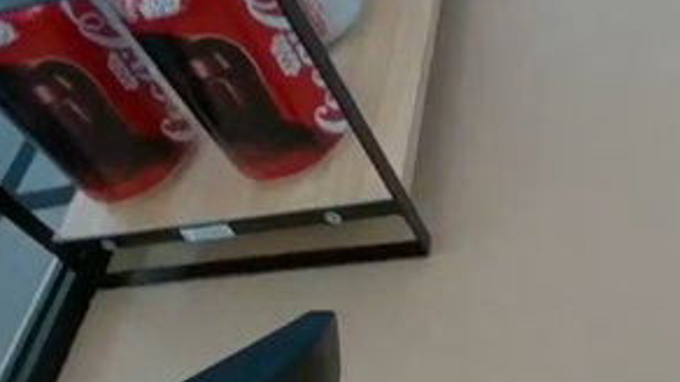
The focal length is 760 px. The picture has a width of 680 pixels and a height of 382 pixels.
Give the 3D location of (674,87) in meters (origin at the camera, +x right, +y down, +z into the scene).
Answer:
(0.176, -0.056, 0.376)

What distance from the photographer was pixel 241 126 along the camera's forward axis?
35.6 cm

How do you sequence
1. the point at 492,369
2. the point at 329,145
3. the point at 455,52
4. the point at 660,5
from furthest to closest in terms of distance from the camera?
the point at 455,52
the point at 660,5
the point at 329,145
the point at 492,369

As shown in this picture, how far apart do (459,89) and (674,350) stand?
208 mm

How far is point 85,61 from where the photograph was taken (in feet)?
1.196

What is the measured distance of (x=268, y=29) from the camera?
0.324 meters

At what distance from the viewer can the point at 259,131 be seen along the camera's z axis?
1.173 ft

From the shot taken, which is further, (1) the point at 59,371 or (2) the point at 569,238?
(1) the point at 59,371

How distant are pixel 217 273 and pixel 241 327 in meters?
0.042

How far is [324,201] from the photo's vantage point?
14.23 inches

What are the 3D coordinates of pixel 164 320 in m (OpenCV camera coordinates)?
(-0.090, 0.069, 0.421)

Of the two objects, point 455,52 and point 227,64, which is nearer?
point 227,64

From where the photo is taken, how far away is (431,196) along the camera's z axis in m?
0.397

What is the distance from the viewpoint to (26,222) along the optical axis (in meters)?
0.425

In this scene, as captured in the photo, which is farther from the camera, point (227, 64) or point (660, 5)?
point (660, 5)

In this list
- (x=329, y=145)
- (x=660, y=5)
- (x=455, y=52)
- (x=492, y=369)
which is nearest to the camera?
(x=492, y=369)

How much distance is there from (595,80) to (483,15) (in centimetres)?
10.2

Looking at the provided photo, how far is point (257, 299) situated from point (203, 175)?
0.069m

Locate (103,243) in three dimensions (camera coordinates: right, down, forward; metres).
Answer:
(-0.119, 0.028, 0.421)

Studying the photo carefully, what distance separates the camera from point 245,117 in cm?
35.1

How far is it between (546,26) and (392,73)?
114 mm

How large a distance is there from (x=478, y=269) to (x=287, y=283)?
0.337 feet

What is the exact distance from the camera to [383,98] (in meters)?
0.389
